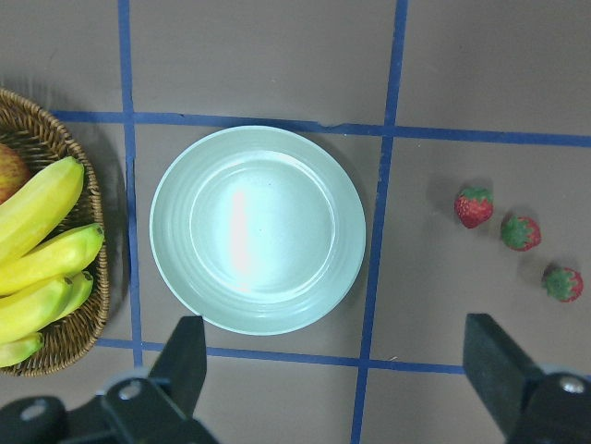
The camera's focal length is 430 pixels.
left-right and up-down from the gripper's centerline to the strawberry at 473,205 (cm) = right by 13.1, up by 0.7
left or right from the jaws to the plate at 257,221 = left
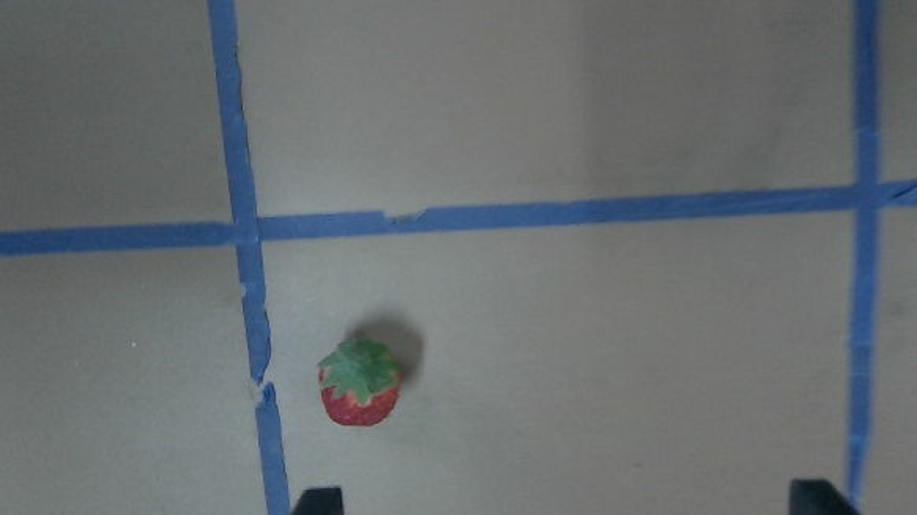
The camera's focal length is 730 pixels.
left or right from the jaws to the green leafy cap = left
